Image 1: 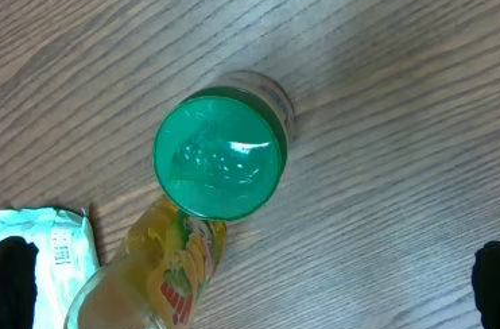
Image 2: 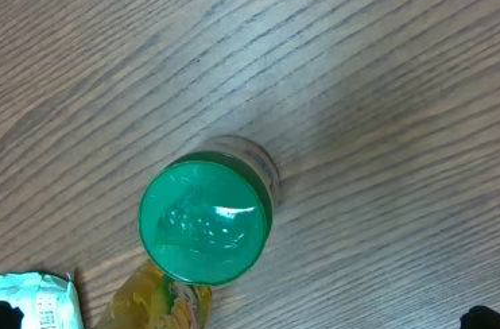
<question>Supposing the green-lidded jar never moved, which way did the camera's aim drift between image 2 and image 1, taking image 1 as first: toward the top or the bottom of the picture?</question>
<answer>the top</answer>
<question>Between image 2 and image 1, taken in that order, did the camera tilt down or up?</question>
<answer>down</answer>
